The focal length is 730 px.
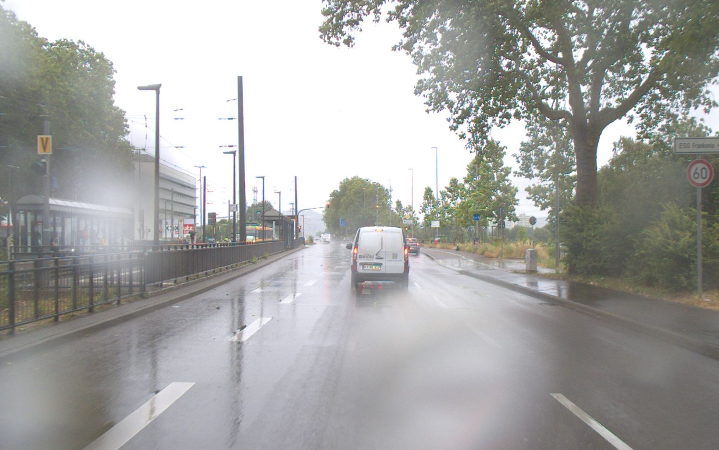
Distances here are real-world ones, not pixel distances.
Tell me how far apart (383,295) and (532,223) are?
33.6m

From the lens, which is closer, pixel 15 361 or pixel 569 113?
pixel 15 361

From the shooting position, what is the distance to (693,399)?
7015 mm

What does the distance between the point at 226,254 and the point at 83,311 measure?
13987mm

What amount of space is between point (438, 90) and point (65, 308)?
21.8m

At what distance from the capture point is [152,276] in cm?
1627

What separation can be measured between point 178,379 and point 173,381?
90 mm

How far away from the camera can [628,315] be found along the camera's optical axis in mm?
13570

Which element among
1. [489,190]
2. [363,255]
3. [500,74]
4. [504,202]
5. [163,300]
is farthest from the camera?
[489,190]

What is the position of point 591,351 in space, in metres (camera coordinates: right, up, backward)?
(3.22, -1.67, -9.94)

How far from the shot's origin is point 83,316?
12106mm

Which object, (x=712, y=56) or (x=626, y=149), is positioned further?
(x=626, y=149)

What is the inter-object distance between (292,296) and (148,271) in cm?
366

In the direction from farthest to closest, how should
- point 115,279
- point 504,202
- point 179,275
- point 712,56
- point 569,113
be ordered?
point 504,202 > point 569,113 > point 179,275 > point 115,279 > point 712,56

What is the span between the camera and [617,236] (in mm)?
21256

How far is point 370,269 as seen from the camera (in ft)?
68.3

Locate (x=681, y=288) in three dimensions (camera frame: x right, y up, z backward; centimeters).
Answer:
(759, -143, -1683)

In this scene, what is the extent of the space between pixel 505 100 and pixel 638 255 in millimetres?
14282

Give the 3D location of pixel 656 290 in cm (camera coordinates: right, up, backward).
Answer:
(735, -155, -1769)

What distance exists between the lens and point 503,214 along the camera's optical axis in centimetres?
5817

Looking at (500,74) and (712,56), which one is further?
(500,74)

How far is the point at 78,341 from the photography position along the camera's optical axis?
33.8ft

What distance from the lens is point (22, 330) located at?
33.4 ft
